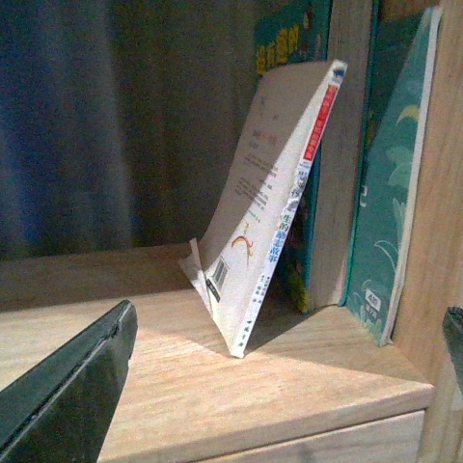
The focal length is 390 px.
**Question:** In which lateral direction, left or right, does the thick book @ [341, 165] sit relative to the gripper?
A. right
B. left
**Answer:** A. right

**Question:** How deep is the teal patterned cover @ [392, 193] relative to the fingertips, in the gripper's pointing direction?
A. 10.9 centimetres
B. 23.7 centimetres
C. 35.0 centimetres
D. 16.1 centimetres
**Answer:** D. 16.1 centimetres

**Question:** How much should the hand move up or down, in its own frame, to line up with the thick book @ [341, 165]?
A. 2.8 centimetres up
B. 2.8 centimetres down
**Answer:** B. 2.8 centimetres down

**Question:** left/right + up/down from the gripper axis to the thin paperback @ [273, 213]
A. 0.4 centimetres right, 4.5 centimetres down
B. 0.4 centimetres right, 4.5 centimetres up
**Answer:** A. 0.4 centimetres right, 4.5 centimetres down

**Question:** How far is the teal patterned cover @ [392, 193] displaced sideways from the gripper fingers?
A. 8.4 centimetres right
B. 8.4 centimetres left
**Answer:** A. 8.4 centimetres right

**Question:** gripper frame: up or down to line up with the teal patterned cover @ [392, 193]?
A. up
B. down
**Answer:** B. down

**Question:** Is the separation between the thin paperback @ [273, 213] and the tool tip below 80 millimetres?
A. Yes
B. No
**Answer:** B. No

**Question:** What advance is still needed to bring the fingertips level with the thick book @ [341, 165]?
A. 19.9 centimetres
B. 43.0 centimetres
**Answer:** A. 19.9 centimetres

